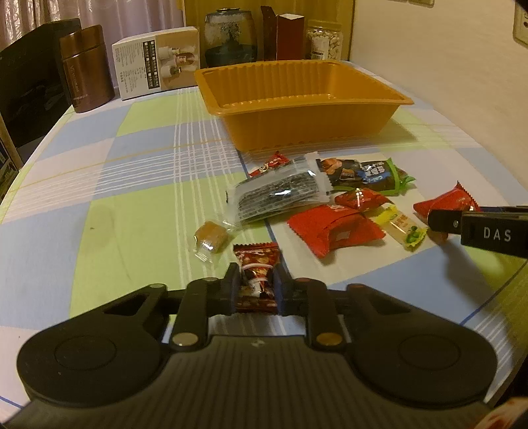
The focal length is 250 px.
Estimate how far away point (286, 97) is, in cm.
40.7
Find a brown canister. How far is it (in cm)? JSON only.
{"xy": [83, 49], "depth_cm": 33.8}
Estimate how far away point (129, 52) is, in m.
0.376
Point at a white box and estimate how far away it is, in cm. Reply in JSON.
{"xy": [156, 61], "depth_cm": 41.3}
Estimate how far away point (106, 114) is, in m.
0.399
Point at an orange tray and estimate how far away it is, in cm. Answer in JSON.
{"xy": [286, 87], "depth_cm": 40.1}
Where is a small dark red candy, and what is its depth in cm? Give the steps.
Position in the image: (363, 200)
Edge pixels: (359, 188), (365, 211)
Apparent size = √((365 − 359)² + (211 − 188)²) = 24 px
Real size ≈ 2.0 cm
Distance = focal length × real size ÷ apparent size = 250 × 2.0 ÷ 24 = 20.8 cm
